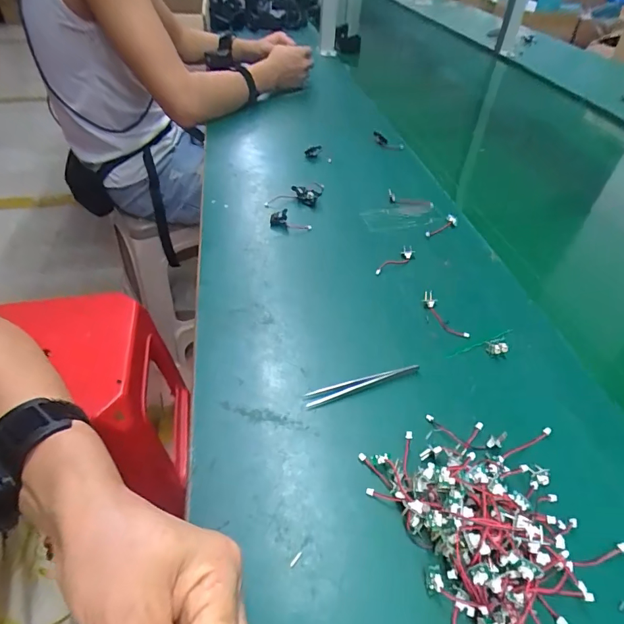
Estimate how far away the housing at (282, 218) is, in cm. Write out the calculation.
Edges: (269, 223), (311, 225)
Real span ≈ 5.2 cm
Span in pixels = sqrt((311 - 269)^2 + (225 - 223)^2) = 42 px
Focal length ≈ 410 px
Distance from the camera = focal length * real span / span in pixels = 410 * 5.2 / 42 = 50.8 cm
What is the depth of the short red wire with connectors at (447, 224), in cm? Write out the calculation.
Edges: (427, 238), (455, 217)
Real span ≈ 4.5 cm
Span in pixels = sqrt((455 - 427)^2 + (238 - 217)^2) = 35 px
Distance from the camera = focal length * real span / span in pixels = 410 * 4.5 / 35 = 52.7 cm
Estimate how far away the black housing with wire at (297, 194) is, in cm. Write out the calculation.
Edges: (264, 203), (316, 203)
Real span ≈ 7.1 cm
Span in pixels = 316 - 264 = 52 px
Distance from the camera = focal length * real span / span in pixels = 410 * 7.1 / 52 = 56.0 cm
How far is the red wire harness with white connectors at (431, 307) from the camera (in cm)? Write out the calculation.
Edges: (424, 291), (467, 339)
Real span ≈ 6.3 cm
Span in pixels = sqrt((467 - 424)^2 + (339 - 291)^2) = 64 px
Distance from the camera = focal length * real span / span in pixels = 410 * 6.3 / 64 = 40.4 cm
